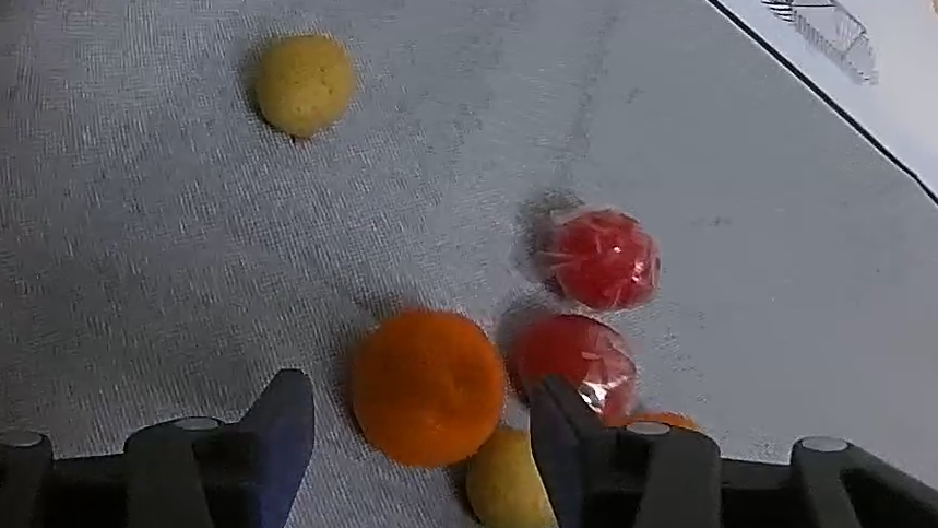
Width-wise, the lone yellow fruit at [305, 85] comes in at 3.0 cm.
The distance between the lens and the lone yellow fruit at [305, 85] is 21.1 cm.
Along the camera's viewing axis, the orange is 18.7 cm out.
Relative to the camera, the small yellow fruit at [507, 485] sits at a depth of 19.3 cm.
